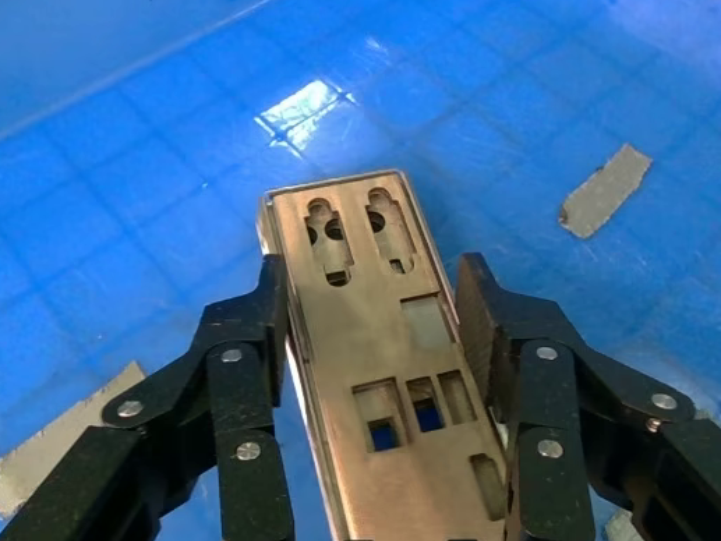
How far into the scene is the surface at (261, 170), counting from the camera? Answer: roughly 22.6 centimetres
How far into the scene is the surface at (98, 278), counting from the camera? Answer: roughly 20.1 centimetres
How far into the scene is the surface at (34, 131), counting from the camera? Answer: roughly 23.4 centimetres
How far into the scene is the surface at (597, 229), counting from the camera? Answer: roughly 21.5 centimetres
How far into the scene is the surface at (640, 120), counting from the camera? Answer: roughly 24.3 centimetres
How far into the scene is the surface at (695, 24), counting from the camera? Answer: roughly 27.4 centimetres
